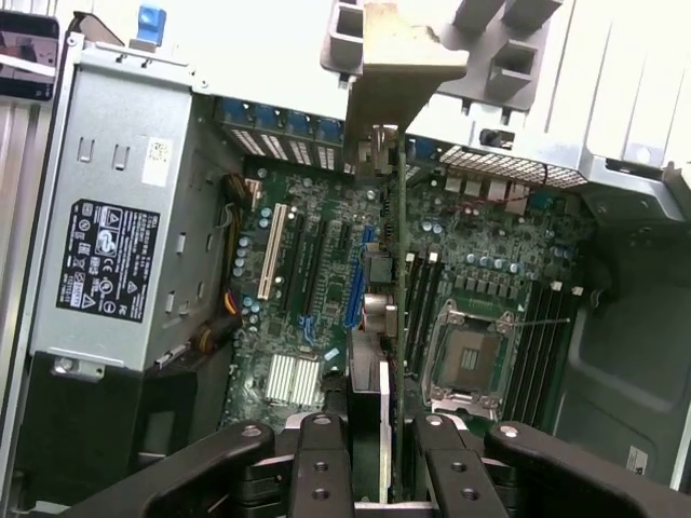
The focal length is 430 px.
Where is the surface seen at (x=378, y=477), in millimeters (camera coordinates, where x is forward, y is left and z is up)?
(116, -9, -59)

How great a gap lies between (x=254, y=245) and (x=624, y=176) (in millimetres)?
285

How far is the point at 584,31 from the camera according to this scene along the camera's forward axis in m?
0.406

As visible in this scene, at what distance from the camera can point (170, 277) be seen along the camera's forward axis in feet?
0.856

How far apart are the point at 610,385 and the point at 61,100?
1.409 ft

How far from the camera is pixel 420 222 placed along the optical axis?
38.9 cm

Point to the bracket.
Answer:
(378, 76)

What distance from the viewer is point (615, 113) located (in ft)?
1.339

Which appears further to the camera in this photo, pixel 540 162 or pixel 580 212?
pixel 580 212

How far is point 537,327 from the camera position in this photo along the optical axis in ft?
1.289

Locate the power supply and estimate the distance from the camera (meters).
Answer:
(108, 237), 0.240 meters

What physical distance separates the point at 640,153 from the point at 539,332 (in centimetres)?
19.1

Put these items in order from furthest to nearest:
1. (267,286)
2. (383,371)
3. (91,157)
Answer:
(267,286) → (91,157) → (383,371)

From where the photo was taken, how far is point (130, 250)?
241 mm

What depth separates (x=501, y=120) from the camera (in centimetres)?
41.0

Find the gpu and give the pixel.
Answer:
[401, 270]

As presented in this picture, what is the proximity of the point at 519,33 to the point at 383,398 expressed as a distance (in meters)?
0.411

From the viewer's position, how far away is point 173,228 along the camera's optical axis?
249 mm

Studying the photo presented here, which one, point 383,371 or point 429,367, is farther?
point 429,367

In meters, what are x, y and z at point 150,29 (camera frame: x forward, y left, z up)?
(0.239, 0.110, 0.134)
